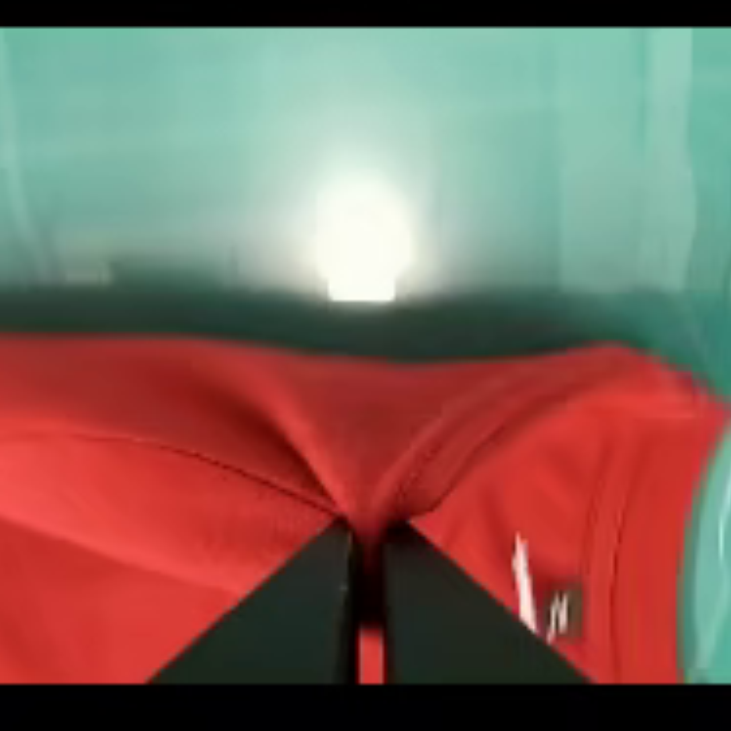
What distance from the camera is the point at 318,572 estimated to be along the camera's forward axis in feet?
0.44

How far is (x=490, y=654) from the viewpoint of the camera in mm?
109

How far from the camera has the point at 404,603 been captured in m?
0.13

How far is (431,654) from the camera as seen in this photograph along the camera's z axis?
0.11 metres

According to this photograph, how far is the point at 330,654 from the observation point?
11.5cm

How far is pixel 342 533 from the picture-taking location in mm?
155

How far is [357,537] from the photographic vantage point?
15.4 centimetres
